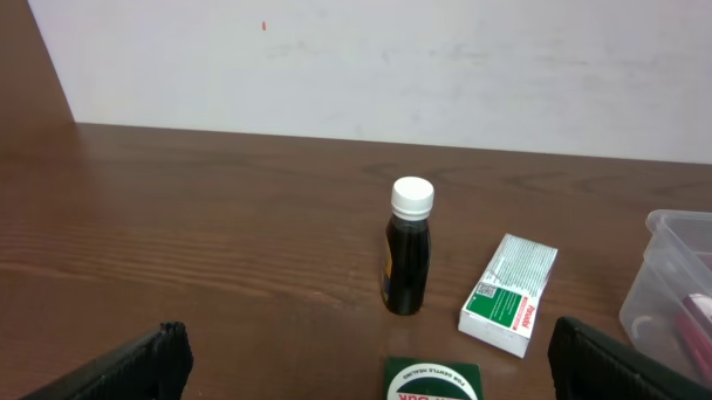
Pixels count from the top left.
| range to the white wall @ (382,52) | 0.544 metres. |
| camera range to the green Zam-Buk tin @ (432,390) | 0.231 metres. |
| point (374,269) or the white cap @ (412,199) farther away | Point (374,269). |
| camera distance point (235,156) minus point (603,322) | 0.253 metres. |
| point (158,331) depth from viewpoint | 0.084 metres. |
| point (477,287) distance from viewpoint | 0.305 metres. |
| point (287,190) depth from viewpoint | 0.483 metres. |
